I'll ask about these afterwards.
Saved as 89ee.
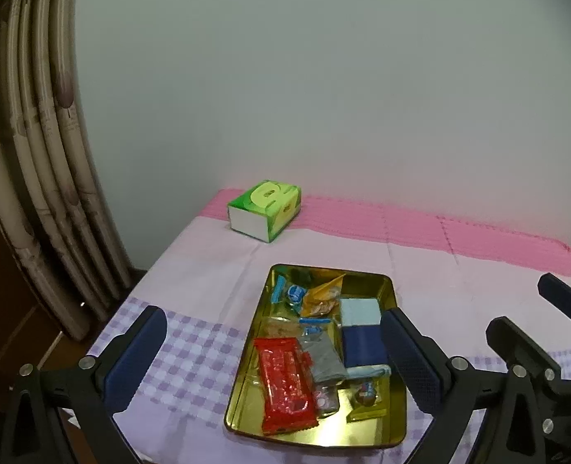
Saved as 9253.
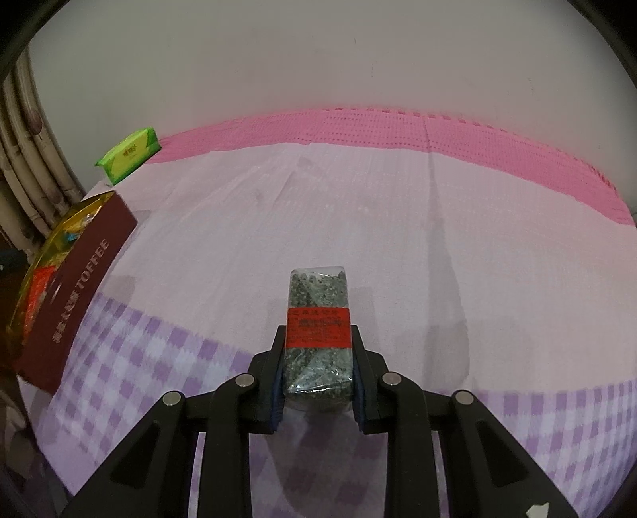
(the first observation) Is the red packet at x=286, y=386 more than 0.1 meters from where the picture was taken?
yes
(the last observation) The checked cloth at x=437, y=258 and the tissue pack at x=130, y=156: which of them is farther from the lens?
Probably the tissue pack.
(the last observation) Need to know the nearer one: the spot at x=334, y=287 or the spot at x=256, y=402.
Pretty sure it's the spot at x=256, y=402.
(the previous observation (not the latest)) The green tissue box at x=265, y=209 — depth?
Maybe 0.457 meters.
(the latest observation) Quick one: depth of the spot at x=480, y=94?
The spot at x=480, y=94 sits about 0.249 meters away.
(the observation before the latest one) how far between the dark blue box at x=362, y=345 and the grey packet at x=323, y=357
The distance is about 0.061 meters.
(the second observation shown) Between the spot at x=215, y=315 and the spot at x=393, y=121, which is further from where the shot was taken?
The spot at x=393, y=121 lies farther out.
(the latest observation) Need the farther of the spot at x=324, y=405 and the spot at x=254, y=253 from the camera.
The spot at x=254, y=253 is more distant.
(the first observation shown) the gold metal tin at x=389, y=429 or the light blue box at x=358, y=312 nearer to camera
Should be the gold metal tin.
